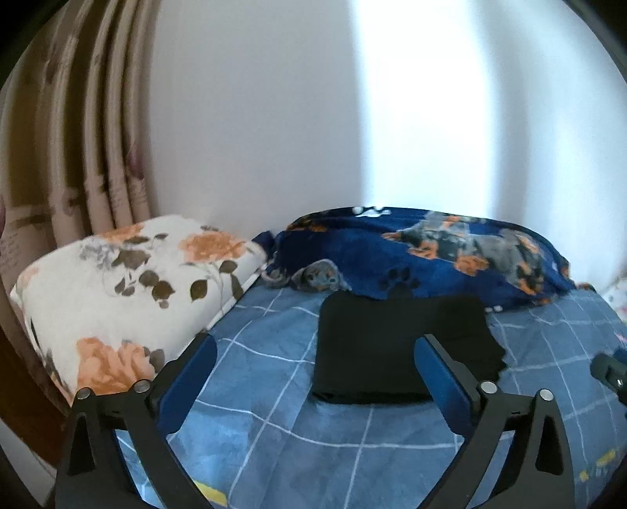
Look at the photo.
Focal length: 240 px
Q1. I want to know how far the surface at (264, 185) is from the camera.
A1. 62.6 centimeters

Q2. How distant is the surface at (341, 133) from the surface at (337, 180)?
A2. 12.4 centimeters

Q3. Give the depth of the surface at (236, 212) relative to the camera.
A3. 67.6 centimeters

